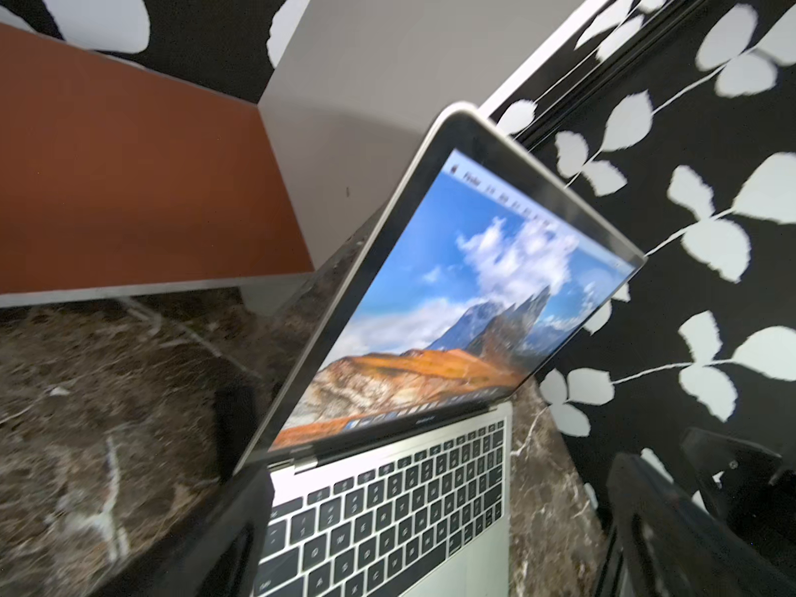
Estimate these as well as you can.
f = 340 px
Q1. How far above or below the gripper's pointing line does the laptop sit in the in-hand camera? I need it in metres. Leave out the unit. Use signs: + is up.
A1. 0.023

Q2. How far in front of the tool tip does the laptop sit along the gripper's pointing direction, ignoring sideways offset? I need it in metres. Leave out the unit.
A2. 0.094

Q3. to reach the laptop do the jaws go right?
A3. Yep.

